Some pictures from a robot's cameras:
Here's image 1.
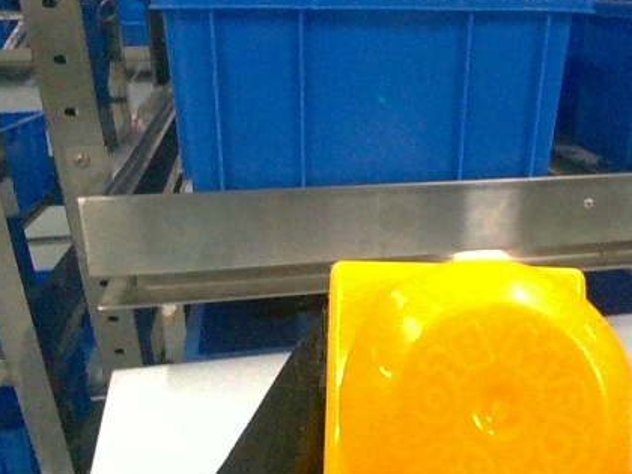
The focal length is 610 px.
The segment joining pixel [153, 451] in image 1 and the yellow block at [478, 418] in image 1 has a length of nineteen inches.
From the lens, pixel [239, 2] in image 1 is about seventeen inches away.
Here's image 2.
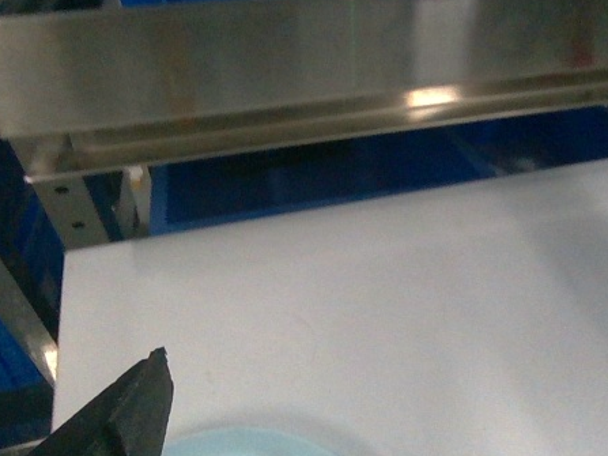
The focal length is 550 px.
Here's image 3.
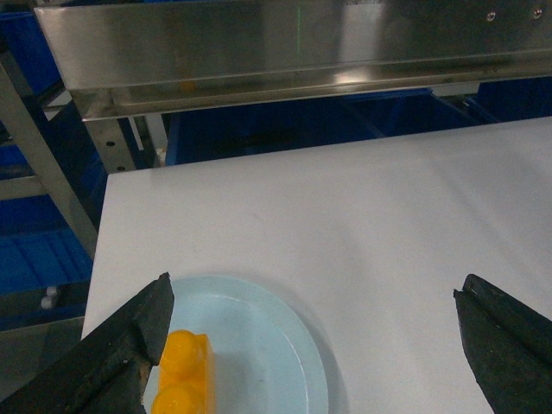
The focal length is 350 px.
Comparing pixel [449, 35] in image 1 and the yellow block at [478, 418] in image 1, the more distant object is pixel [449, 35] in image 1.
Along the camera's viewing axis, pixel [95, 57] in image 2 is thirteen inches out.
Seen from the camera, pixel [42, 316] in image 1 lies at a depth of twenty-seven inches.
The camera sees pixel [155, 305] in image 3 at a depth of four inches.
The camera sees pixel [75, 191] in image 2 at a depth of twenty inches.
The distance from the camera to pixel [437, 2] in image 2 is thirteen inches.
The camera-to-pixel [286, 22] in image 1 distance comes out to eighteen inches.
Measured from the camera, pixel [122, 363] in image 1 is twenty-eight inches away.
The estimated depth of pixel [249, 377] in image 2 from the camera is fourteen inches.
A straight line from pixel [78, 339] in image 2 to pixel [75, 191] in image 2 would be seven inches long.
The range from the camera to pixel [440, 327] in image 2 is fifteen inches.
